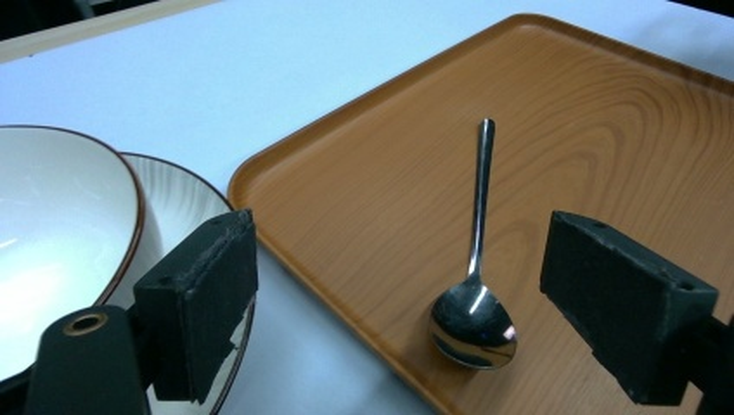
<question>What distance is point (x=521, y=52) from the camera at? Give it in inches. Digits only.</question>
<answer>14.0</answer>
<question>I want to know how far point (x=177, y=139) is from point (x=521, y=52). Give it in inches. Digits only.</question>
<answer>12.3</answer>
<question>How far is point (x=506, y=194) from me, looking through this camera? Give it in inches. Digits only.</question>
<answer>9.1</answer>
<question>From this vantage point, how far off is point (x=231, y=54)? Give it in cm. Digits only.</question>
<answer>33.4</answer>
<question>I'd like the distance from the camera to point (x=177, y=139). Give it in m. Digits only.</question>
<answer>0.259</answer>
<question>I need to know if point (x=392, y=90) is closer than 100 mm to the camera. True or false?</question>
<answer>False.</answer>
